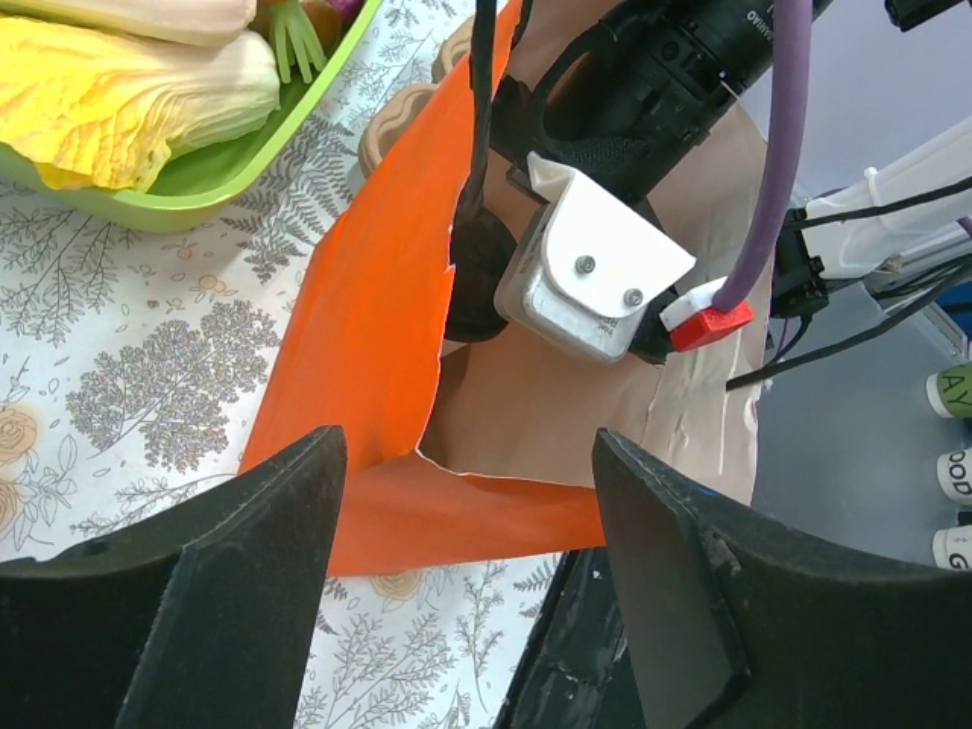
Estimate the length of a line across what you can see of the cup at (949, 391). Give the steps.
Physical span ≈ 6.3 cm
Endpoints: (949, 369), (949, 416)
Span in the image = 416 − 369 = 47 px
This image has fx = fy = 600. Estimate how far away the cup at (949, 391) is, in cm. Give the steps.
Distance from the camera = focal length × physical span / span in the image = 600 × 6.3 / 47 = 80.4 cm
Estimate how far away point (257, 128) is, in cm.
40.6
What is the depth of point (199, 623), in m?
0.07
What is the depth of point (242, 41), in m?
0.36
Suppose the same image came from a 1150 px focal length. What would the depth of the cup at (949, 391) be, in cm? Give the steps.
Distance from the camera = focal length × physical span / span in the image = 1150 × 6.3 / 47 = 154.1 cm
